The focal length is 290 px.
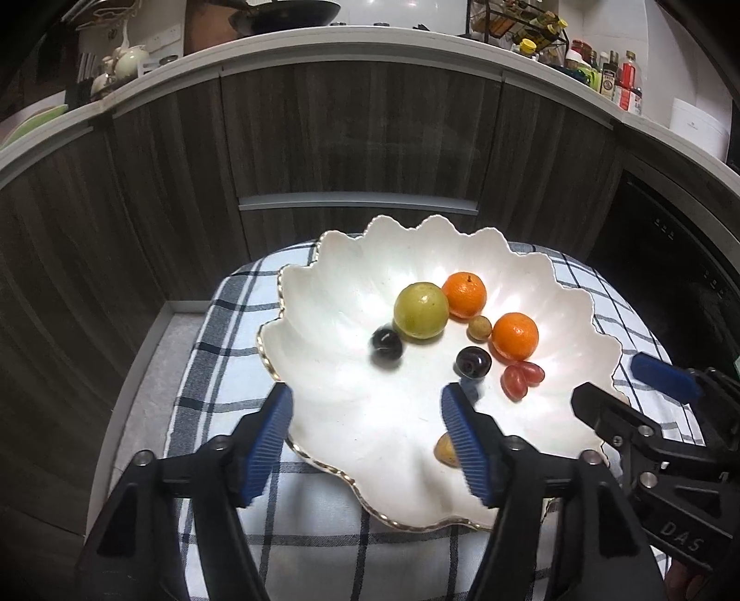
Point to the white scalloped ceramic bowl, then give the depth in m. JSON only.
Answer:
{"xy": [352, 259], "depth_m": 0.261}

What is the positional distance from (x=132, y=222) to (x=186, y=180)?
26.1 cm

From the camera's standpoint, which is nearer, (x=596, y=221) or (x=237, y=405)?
(x=237, y=405)

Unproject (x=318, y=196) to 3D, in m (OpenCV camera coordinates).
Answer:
(-0.111, -0.274, 0.612)

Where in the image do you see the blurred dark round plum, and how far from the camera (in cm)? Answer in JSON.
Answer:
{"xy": [386, 343], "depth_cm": 21.8}

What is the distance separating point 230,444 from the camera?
7.2 cm

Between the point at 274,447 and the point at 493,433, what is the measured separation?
7.4 centimetres

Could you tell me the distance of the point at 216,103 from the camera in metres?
0.421

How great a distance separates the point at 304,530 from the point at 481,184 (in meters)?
0.702

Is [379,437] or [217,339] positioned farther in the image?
[217,339]

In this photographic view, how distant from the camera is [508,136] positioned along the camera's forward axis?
1.591 feet

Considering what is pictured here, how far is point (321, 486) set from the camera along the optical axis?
0.164 metres

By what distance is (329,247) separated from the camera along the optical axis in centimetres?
24.4

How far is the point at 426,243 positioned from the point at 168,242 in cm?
75.9

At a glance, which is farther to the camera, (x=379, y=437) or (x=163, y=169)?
(x=163, y=169)

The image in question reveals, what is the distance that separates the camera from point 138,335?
0.688m

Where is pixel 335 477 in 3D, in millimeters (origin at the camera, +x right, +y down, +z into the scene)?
(-21, 110, 169)

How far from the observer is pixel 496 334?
0.743ft

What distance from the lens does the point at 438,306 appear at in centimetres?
22.6
